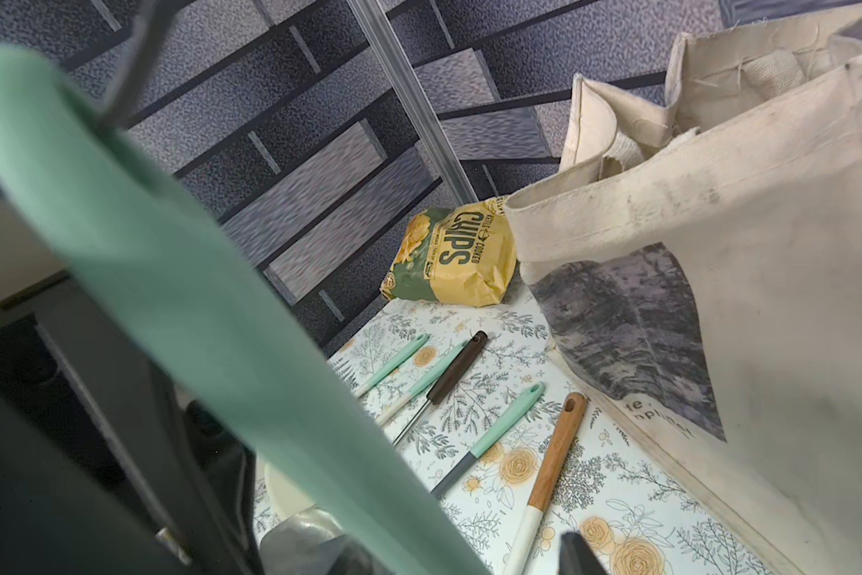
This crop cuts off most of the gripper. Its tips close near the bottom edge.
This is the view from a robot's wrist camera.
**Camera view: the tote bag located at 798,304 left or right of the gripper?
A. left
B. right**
B.

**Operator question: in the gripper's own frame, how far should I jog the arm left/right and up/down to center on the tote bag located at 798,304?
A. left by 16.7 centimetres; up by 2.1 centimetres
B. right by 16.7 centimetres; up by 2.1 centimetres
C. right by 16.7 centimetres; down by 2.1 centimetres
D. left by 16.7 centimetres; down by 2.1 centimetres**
C.

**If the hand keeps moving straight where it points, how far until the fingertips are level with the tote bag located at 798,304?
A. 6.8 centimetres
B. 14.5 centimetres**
B.

